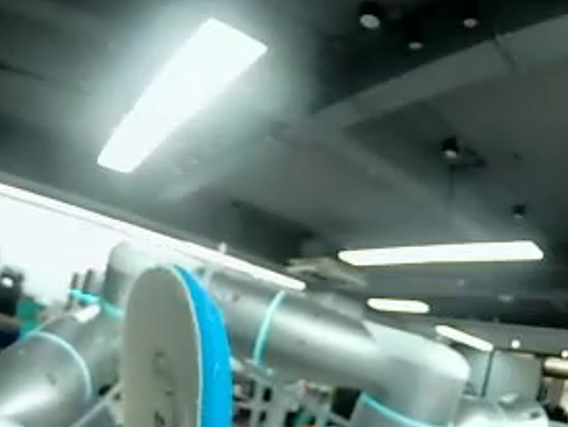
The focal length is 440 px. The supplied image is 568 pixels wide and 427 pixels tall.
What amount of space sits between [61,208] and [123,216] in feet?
2.220

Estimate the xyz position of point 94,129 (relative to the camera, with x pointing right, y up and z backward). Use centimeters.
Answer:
(-177.2, 86.2, -389.8)

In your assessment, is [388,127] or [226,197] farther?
[226,197]

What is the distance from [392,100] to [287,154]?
1.394m

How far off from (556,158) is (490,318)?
2753 mm

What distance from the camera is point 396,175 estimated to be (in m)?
3.217

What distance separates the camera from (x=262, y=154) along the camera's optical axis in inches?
147.49

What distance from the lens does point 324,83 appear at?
2664mm

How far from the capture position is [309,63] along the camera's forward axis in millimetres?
2680

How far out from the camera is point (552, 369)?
419.4 centimetres

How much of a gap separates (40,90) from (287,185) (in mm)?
2436

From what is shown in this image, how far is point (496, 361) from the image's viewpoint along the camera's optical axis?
4.570 metres

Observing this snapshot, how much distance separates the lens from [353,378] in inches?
19.51

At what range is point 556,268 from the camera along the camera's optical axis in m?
3.960

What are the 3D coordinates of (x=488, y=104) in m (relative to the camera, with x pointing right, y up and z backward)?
(1.311, 0.728, -2.530)

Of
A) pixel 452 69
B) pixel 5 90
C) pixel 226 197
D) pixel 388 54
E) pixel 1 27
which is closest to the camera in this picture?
pixel 452 69

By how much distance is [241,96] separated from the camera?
10.014 ft

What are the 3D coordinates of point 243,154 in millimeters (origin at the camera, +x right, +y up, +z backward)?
(-297, 453, -3331)

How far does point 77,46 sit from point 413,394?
124.45 inches

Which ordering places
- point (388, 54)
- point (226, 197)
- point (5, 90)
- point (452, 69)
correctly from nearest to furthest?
1. point (452, 69)
2. point (388, 54)
3. point (5, 90)
4. point (226, 197)

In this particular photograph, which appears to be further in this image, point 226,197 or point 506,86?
point 226,197

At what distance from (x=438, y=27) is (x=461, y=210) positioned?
6.366 feet

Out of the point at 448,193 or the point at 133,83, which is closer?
the point at 133,83
